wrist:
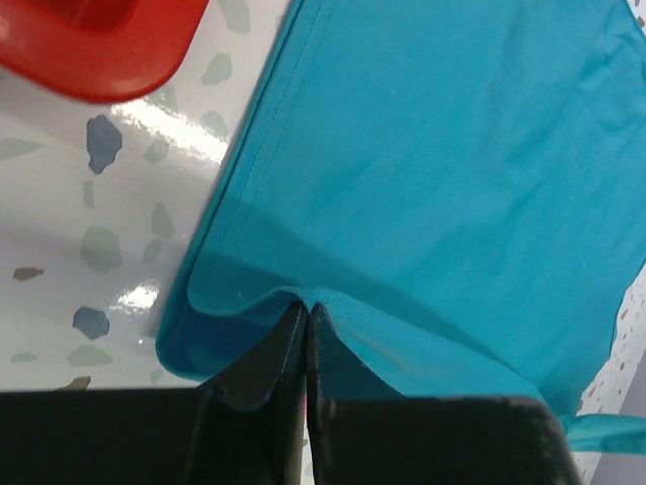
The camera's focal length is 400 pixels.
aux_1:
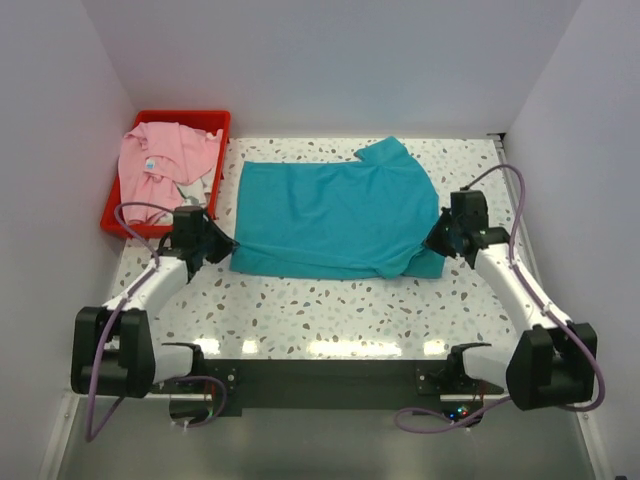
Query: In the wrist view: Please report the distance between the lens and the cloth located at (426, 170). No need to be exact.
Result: 252 mm or so.
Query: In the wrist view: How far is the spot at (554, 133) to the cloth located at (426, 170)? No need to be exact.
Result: Around 158 mm.
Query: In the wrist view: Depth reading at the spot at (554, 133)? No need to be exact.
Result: About 329 mm from the camera.
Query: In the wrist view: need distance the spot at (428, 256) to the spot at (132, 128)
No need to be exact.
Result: ~193 mm
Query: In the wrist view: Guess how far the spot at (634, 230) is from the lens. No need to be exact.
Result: About 483 mm.
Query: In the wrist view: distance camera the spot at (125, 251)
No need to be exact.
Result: It's roughly 167 mm from the lens.
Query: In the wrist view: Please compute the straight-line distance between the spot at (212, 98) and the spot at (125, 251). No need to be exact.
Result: Somewhere around 75 mm.
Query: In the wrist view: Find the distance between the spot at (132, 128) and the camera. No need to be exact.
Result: Its depth is about 158 mm.
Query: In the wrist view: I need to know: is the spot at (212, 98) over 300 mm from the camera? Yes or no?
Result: No.
